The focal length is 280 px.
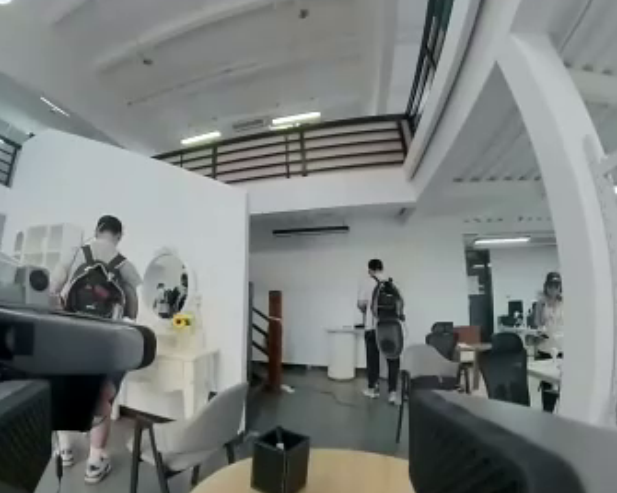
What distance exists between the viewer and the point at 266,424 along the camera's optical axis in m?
2.312

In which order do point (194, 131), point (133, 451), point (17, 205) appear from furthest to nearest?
point (194, 131)
point (17, 205)
point (133, 451)

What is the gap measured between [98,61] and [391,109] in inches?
253.59

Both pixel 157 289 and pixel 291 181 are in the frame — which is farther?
pixel 291 181

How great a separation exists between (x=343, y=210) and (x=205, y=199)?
206.0 cm

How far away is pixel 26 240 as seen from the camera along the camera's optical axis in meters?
2.239

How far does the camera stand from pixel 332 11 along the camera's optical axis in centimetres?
419.8

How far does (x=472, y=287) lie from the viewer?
6.382 m

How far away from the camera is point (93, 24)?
3.436 metres

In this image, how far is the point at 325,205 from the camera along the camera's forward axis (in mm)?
3732

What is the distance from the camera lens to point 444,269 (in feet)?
14.747

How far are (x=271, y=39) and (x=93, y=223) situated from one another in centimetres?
464.6

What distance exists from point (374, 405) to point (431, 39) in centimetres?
377.1

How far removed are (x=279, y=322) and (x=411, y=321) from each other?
215.2 centimetres

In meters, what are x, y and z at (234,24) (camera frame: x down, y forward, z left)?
(-4.048, 4.259, 1.061)

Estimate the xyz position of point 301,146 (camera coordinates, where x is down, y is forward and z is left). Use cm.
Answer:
(-145.7, 405.1, 6.5)

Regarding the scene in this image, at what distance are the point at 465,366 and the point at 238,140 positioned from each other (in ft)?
13.322

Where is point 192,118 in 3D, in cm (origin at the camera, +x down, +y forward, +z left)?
(-345.6, 661.1, 287.8)

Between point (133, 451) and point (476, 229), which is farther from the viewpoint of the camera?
point (476, 229)

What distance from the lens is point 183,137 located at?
7172 mm

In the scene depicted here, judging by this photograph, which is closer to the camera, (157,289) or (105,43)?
(157,289)

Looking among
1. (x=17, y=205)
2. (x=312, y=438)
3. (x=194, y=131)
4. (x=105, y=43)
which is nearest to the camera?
(x=312, y=438)

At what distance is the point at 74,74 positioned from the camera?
4148mm
